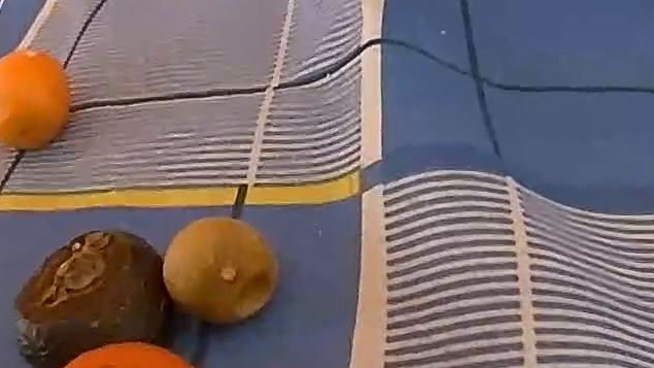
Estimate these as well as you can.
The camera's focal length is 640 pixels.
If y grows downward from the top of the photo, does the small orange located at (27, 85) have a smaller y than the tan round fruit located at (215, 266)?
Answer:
yes
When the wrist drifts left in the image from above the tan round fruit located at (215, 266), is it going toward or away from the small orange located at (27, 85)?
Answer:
toward
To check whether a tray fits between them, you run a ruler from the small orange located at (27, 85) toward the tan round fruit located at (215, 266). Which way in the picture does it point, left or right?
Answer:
right
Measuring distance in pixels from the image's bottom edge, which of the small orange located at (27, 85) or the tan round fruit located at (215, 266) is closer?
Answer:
the tan round fruit
